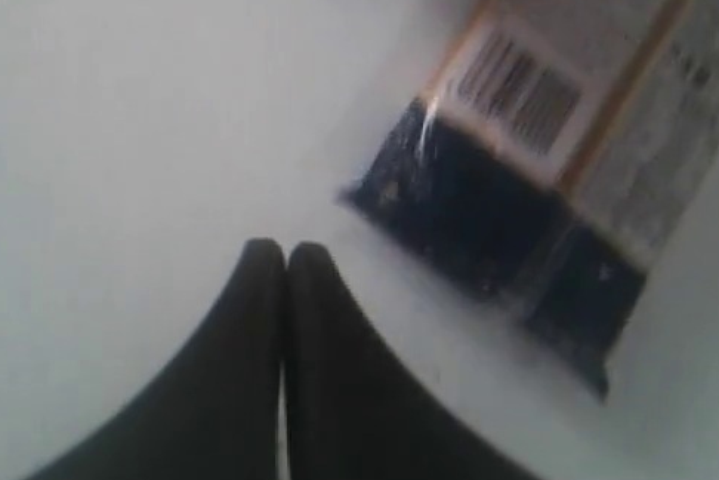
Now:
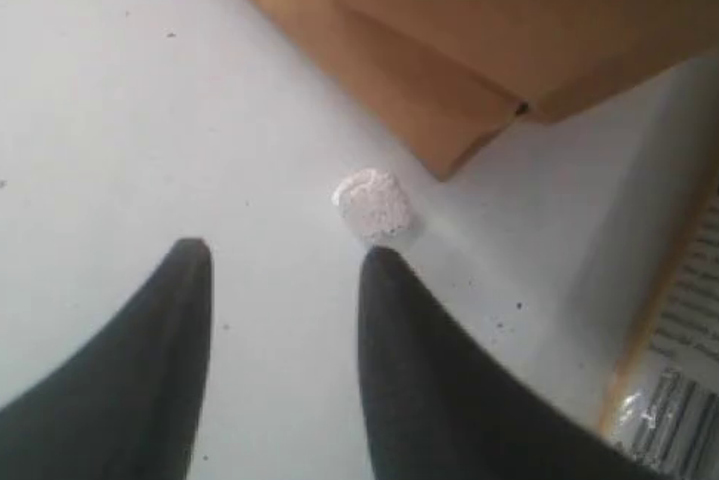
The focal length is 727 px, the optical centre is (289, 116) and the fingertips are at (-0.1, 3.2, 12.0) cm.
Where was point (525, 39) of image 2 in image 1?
out of view
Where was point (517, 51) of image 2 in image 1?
out of view
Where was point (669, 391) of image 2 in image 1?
[492, 48]
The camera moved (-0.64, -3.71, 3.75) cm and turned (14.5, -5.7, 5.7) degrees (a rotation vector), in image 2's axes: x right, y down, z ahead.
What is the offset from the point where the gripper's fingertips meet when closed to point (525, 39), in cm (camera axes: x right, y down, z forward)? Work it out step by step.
In image 1: out of view, so can't triangulate
Depth ≈ 13.4 cm
Right of the camera = (x − centre x) × depth / focal length = (525 − 289) × 13.4 / 727 = 4.3 cm
Down from the camera = (y − centre y) × depth / focal length = (39 − 116) × 13.4 / 727 = -1.4 cm
From the fingertips = (right, down, depth) − fingertips = (4.3, -1.4, 13.4) − (-0.1, 3.2, 12.0) = (4.4, -4.6, 1.4) cm
If I closed now, would that point be between the fingertips? no
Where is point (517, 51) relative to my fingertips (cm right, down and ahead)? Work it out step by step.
In image 1: out of view, so can't triangulate
Depth ≈ 13.7 cm
Right of the camera = (x − centre x) × depth / focal length = (517 − 289) × 13.7 / 727 = 4.3 cm
Down from the camera = (y − centre y) × depth / focal length = (51 − 116) × 13.7 / 727 = -1.2 cm
From the fingertips = (right, down, depth) − fingertips = (4.3, -1.2, 13.7) − (-0.1, 3.2, 12.0) = (4.4, -4.4, 1.7) cm
If I closed now, would that point be between the fingertips? no
